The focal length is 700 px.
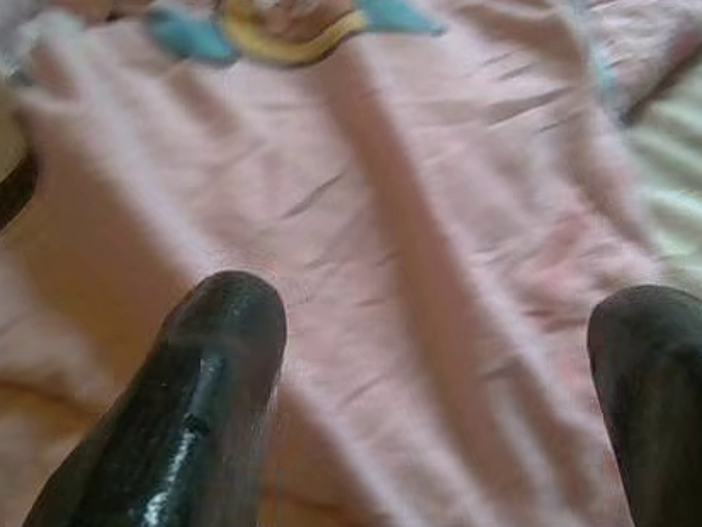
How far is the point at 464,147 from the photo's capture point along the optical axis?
274 millimetres

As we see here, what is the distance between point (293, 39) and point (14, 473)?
0.195m

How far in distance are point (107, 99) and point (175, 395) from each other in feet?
0.643

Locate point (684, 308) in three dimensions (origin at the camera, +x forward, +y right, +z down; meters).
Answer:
(0.087, 0.043, 0.006)

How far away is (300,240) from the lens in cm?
23.3

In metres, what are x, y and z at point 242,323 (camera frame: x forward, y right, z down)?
(0.088, -0.014, 0.008)

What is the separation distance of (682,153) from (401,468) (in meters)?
0.259

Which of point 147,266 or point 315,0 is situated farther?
point 315,0

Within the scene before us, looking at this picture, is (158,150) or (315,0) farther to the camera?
(315,0)

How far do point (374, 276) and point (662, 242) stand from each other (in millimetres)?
162

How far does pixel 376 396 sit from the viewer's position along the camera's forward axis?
21.0cm

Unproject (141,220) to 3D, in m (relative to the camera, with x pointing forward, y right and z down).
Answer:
(0.211, -0.063, -0.013)

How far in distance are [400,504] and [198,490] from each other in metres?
0.143

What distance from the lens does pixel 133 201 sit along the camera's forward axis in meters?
0.214

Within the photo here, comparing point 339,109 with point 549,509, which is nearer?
point 549,509

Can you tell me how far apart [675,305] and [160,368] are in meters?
0.065

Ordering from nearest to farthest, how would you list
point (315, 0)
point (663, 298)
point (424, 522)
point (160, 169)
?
1. point (663, 298)
2. point (424, 522)
3. point (160, 169)
4. point (315, 0)

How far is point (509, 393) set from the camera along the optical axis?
0.721 ft

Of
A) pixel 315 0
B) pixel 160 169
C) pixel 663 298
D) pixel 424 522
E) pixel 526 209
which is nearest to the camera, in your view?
pixel 663 298

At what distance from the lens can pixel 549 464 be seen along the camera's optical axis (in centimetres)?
21.3

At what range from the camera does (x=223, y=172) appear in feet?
0.783

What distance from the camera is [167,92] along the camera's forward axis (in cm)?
25.6

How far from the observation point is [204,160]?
239 millimetres
